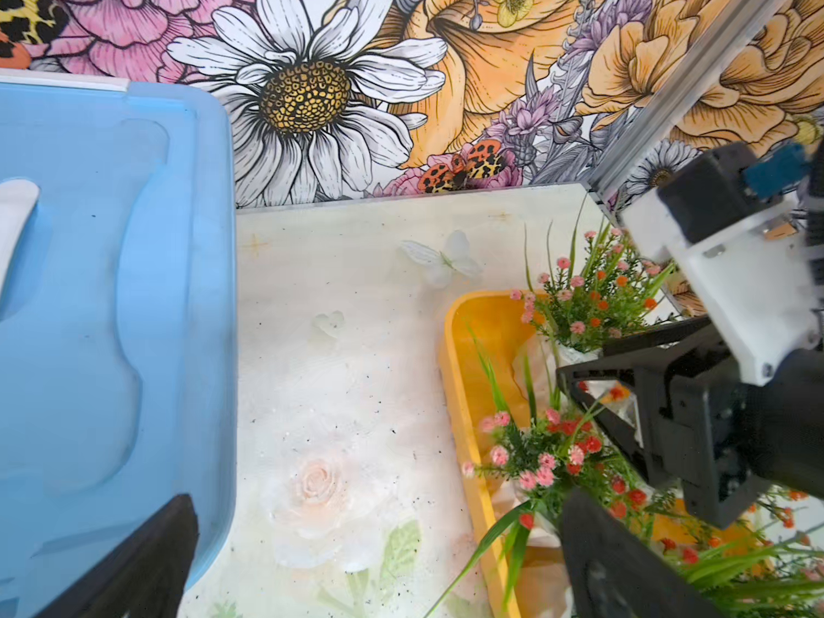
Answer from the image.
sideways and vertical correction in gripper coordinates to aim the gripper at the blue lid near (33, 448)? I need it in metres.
Aligning the claw with the blue lid near (33, 448) in the tool frame takes 0.153 m left and 0.038 m down.
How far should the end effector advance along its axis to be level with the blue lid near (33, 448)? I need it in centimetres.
Approx. 5.6 cm.
